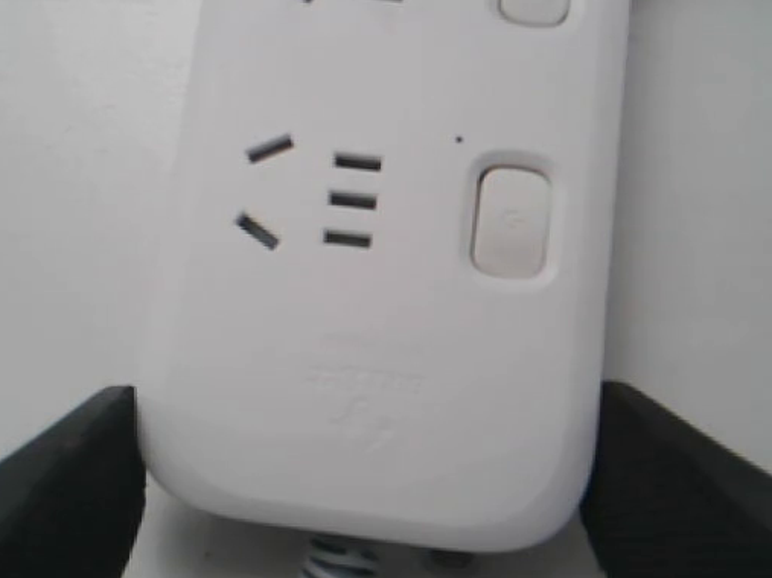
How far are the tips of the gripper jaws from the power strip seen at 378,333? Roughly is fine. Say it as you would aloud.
twenty-seven millimetres
